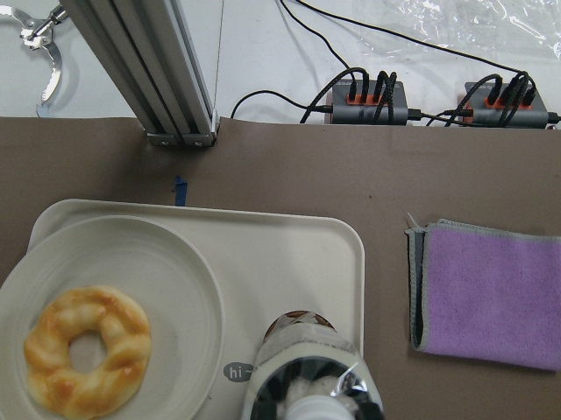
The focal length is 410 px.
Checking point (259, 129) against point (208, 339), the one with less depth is point (208, 339).
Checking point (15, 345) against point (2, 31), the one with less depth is point (15, 345).
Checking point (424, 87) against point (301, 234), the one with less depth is point (301, 234).
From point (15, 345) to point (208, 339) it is 16 cm.
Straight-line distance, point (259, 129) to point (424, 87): 27 cm.
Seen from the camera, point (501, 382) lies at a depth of 35 cm.
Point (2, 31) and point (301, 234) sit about 54 cm from each other.
